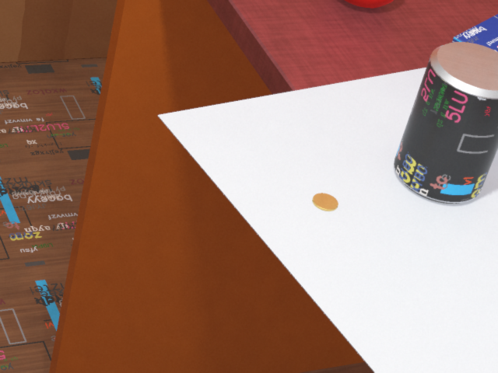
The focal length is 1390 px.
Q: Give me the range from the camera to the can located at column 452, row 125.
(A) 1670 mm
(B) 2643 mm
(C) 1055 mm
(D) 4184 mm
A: (C)
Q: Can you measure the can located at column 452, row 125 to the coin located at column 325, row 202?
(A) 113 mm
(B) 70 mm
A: (A)
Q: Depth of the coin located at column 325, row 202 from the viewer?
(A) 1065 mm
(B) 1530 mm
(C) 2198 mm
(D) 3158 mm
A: (A)
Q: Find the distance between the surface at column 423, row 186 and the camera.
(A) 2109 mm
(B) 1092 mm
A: (B)
